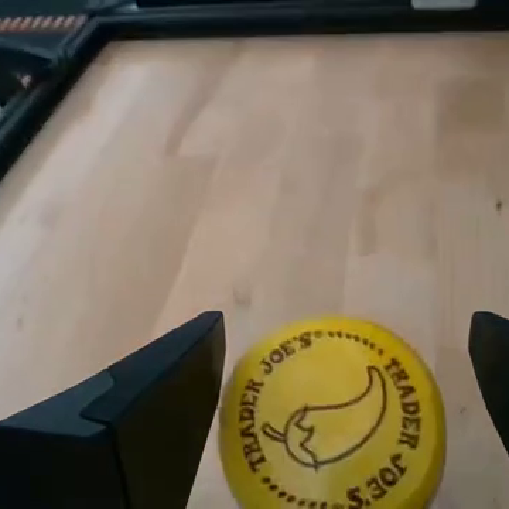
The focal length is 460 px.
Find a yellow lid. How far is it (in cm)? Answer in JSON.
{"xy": [334, 423], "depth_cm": 9.1}
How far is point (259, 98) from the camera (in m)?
0.35
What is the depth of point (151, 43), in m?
0.42
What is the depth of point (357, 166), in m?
0.29
